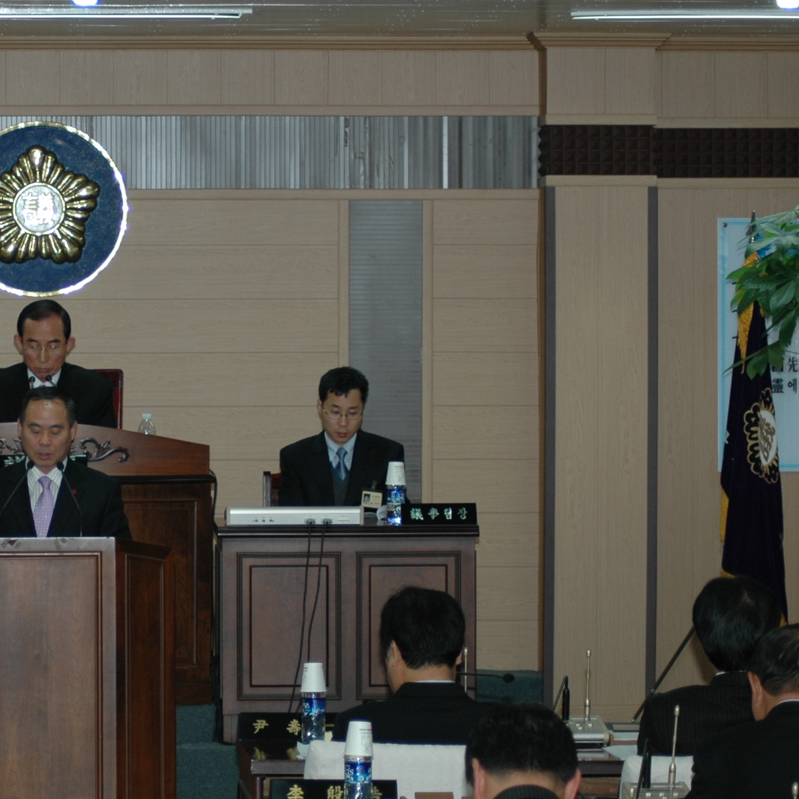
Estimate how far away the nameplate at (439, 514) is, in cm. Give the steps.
Endpoints: (401, 514), (476, 514)
Actual span ~ 25.9 cm
Span in the image = 476 - 401 = 75 px
Focal length ~ 4360 px
Depth = focal length * actual span / span in the image = 4360 * 25.9 / 75 = 1505.7 cm
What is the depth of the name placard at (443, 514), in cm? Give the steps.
Endpoints: (401, 514), (476, 514)
Actual span ~ 25.8 cm
Span in the image = 476 - 401 = 75 px
Depth = focal length * actual span / span in the image = 4360 * 25.8 / 75 = 1499.8 cm
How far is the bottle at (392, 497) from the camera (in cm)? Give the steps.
Endpoints: (401, 460), (389, 525)
Actual span ~ 22.6 cm
Span in the image = sqrt((401 - 389)**2 + (525 - 460)**2) = 66 px
Depth = focal length * actual span / span in the image = 4360 * 22.6 / 66 = 1493.0 cm
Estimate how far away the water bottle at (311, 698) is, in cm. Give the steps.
Endpoints: (310, 661), (308, 744)
Actual span ~ 22.2 cm
Span in the image = sqrt((310 - 308)**2 + (744 - 661)**2) = 83 px
Depth = focal length * actual span / span in the image = 4360 * 22.2 / 83 = 1166.2 cm
